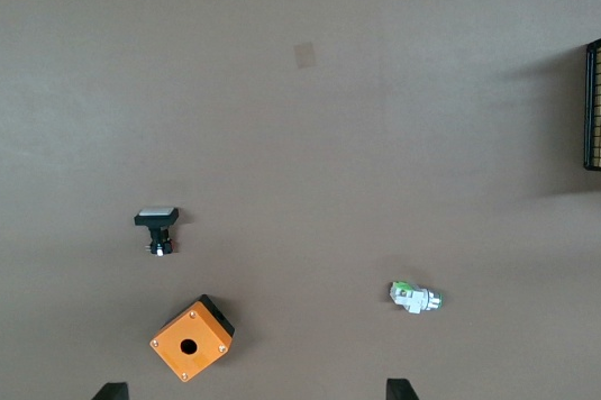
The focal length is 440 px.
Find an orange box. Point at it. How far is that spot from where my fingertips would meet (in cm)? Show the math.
Where the fingertips would meet: pixel (260, 390), depth ~ 16.4 cm
Orange box: pixel (196, 338), depth ~ 55.0 cm
Forward = object depth - fingertip depth = 55.0 - 16.4 = 38.6 cm
Right of the fingertips ~ -10.6 cm
Down from the fingertips ~ 8.0 cm
Distance = sqrt(forward**2 + right**2 + down**2) = sqrt(38.6**2 + (-10.6)**2 + 8.0**2) = 40.8 cm
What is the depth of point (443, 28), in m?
0.534
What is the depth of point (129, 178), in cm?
58.2
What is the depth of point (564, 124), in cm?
55.1
